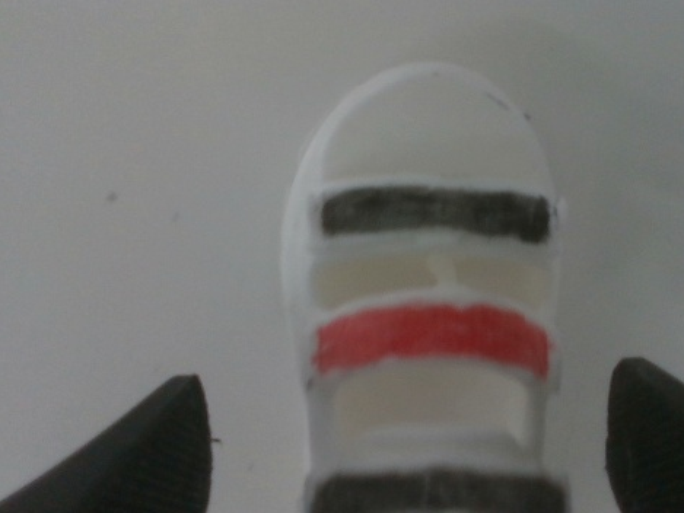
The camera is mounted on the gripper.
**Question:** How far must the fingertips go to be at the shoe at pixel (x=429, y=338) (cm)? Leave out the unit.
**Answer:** 2.2

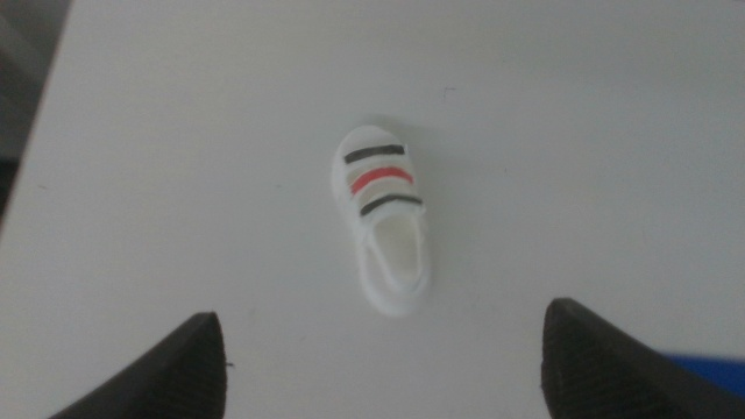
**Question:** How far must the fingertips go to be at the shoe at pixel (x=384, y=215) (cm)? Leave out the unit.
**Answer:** 20.3

